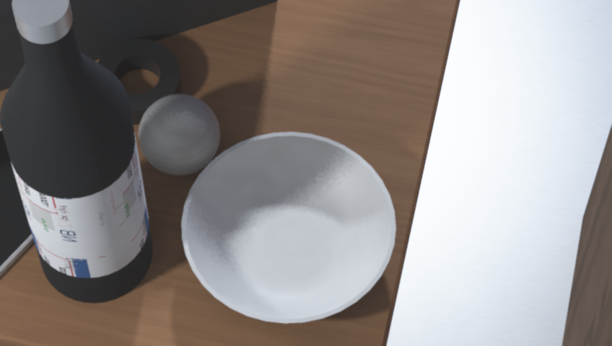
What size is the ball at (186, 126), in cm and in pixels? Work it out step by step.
Physical size ≈ 5.5 cm
Opposite edges: (150, 163), (207, 106)
Size in the image = √((207 − 150)² + (163 − 106)²) = 81 px
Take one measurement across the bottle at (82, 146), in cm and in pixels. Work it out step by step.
Physical size ≈ 7.4 cm
Opposite edges: (11, 159), (135, 138)
Size in the image = √((135 − 11)² + (159 − 138)²) = 126 px
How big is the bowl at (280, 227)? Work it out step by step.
Physical size ≈ 14.2 cm
Opposite edges: (182, 227), (395, 227)
Size in the image = 395 − 182 = 213 px
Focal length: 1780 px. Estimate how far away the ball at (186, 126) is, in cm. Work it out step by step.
Distance = focal length × physical size / size in the image = 1780 × 5.5 / 81 = 120.9 cm
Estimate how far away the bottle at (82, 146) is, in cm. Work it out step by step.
Distance = focal length × physical size / size in the image = 1780 × 7.4 / 126 = 104.5 cm
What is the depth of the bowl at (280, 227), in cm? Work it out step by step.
Distance = focal length × physical size / size in the image = 1780 × 14.2 / 213 = 118.7 cm
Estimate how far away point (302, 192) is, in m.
1.224
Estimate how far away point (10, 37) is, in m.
1.215
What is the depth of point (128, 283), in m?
1.181
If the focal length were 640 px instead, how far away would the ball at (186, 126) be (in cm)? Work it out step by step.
Distance = focal length × physical size / size in the image = 640 × 5.5 / 81 = 43.5 cm
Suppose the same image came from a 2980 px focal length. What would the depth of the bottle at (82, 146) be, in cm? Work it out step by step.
Distance = focal length × physical size / size in the image = 2980 × 7.4 / 126 = 175.0 cm
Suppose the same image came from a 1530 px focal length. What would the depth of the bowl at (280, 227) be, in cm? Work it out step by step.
Distance = focal length × physical size / size in the image = 1530 × 14.2 / 213 = 102.0 cm
